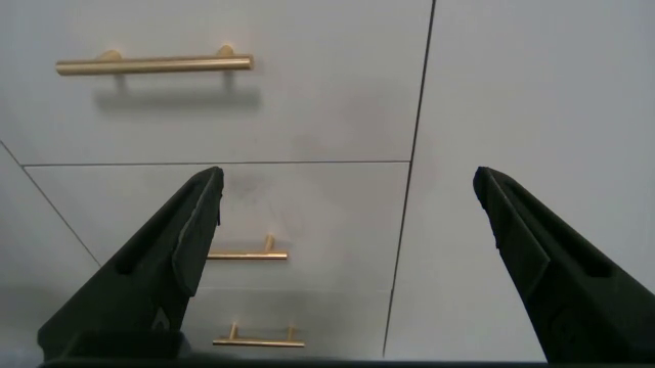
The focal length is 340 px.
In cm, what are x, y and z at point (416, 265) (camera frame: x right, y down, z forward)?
(12.2, 10.9, 44.5)

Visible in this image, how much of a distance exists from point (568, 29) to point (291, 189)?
0.268 metres

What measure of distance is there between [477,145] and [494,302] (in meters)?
0.320

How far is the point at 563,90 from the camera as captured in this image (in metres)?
0.272

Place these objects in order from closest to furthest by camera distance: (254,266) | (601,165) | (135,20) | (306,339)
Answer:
(135,20) < (601,165) < (254,266) < (306,339)

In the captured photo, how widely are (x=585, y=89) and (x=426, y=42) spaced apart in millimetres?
144

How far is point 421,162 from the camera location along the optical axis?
327 mm

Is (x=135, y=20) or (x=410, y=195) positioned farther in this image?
(x=410, y=195)

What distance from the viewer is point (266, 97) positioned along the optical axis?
0.278 m

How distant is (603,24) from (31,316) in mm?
879

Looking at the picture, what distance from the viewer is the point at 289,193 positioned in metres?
0.354

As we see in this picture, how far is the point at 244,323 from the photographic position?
57.2 cm

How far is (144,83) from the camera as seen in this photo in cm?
26.9

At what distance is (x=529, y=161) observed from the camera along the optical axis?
32.4 centimetres

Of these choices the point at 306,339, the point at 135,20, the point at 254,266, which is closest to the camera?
the point at 135,20

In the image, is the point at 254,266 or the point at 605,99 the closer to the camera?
the point at 605,99

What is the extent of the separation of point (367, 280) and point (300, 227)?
0.146m

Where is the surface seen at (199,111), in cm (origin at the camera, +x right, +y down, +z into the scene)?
(-10.9, -6.2, 28.7)

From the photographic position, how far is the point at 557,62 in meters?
0.256

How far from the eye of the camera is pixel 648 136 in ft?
0.988

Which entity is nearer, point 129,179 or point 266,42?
point 266,42

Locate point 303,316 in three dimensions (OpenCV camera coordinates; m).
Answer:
(-0.035, 0.219, 0.548)

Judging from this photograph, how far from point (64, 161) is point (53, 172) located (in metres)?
0.026
